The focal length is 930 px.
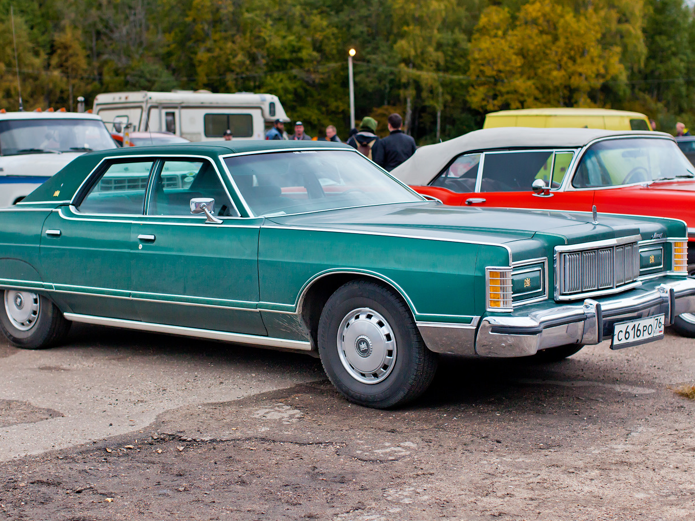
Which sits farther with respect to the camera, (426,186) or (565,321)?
(426,186)

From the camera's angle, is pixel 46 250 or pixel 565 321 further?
pixel 46 250

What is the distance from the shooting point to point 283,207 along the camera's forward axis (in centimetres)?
584

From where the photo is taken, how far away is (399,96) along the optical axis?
198ft

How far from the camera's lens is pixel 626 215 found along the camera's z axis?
239 inches

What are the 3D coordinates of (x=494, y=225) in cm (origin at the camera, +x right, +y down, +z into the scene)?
(81, -19, 513)

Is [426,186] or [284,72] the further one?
[284,72]

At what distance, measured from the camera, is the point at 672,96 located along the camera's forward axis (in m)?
61.4

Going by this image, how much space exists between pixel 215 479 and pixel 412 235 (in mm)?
1698

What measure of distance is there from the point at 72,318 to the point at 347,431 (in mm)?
2788

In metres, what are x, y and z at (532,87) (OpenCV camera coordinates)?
(10.61, -9.99, 53.64)

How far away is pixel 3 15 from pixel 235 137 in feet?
136

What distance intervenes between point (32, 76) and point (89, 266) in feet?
176

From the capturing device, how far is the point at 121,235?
623 cm

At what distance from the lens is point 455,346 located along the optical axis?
4.78 meters

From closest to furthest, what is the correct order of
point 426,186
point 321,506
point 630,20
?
1. point 321,506
2. point 426,186
3. point 630,20

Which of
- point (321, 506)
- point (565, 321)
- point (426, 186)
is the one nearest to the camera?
point (321, 506)

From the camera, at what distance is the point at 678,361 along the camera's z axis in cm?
646

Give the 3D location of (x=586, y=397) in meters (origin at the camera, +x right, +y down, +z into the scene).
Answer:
(1.40, 0.80, 5.50)

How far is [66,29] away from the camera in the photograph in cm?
5823

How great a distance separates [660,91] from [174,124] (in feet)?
152

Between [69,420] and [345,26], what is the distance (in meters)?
59.2

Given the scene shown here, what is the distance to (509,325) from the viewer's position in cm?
463
